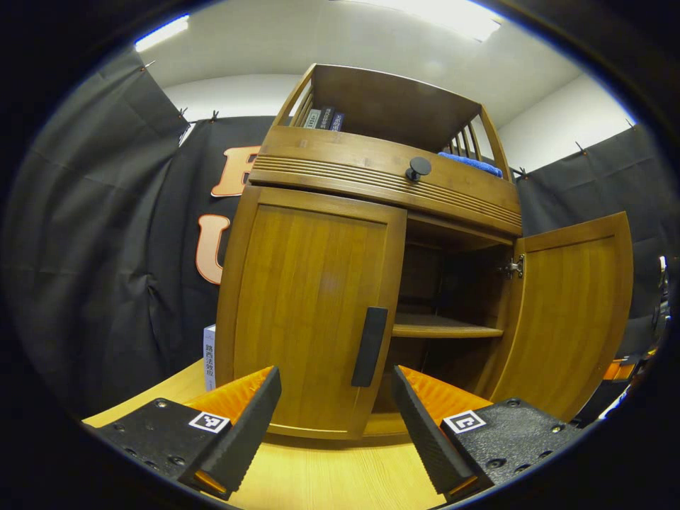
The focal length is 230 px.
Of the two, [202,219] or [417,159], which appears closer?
[417,159]

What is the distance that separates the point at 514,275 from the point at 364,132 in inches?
30.31

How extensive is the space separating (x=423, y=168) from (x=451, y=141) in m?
0.600

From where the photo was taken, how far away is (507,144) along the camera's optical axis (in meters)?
0.956

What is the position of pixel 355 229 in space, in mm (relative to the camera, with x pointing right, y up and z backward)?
(21, 41, -316)

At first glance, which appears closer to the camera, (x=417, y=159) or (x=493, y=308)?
(x=417, y=159)

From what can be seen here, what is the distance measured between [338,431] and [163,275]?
3.163 feet

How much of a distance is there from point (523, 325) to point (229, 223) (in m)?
1.011

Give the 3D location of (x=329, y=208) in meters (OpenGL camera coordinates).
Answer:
(-0.014, 0.074, -0.311)

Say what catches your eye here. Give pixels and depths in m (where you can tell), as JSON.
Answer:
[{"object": "white box", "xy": [210, 356]}, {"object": "wooden inner shelf", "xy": [446, 327]}, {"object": "brown wooden double-door shoe cabinet", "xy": [382, 191], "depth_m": 0.320}, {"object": "round black knob", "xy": [418, 168], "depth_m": 0.308}, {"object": "pale wooden tabletop", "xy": [326, 474]}]

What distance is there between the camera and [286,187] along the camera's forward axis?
0.316m

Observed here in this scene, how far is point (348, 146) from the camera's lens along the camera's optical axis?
0.330 metres

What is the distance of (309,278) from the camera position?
303 mm

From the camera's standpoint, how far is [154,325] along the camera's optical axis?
731 mm

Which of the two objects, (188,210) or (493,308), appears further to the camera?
(188,210)

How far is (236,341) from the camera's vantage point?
0.279 m

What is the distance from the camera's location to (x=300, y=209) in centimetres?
30.8

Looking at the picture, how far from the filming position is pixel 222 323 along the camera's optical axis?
0.277 meters
